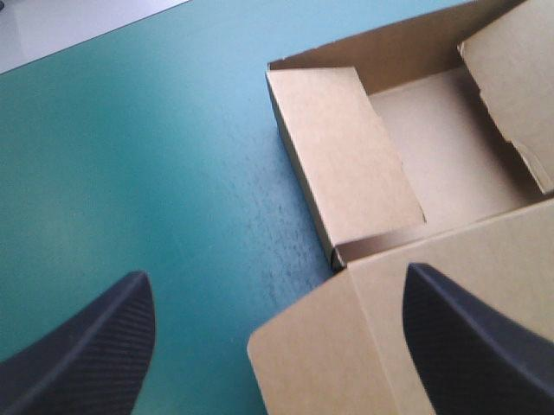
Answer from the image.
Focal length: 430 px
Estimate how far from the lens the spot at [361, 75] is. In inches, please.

18.1 in

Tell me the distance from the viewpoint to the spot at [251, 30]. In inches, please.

22.0 in

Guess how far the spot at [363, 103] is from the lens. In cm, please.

40.5 cm

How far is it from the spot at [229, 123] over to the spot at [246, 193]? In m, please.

0.094 m

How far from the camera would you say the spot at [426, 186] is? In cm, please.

45.6 cm

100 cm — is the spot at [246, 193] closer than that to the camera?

Yes

